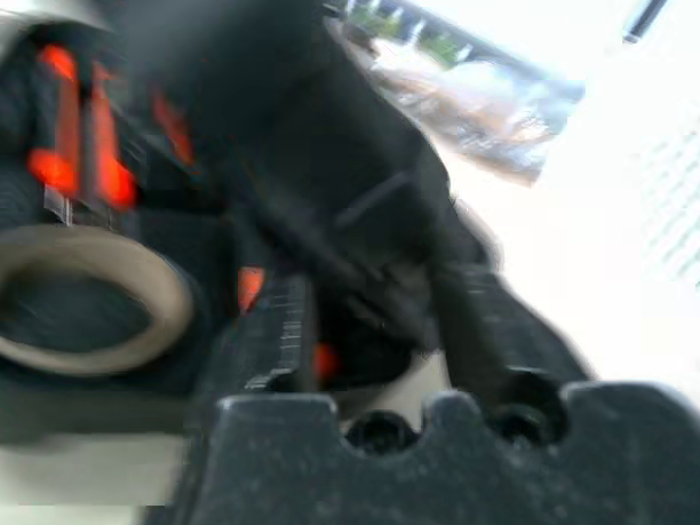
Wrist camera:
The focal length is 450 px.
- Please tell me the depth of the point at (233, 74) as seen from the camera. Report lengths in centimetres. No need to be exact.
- about 7 centimetres
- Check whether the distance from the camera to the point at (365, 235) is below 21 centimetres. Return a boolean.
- true
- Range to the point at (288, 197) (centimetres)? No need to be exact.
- about 8 centimetres
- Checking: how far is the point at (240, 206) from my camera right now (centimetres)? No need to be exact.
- about 9 centimetres
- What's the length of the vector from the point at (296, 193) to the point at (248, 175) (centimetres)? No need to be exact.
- about 1 centimetre
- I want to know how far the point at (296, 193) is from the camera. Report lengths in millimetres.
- about 81 millimetres
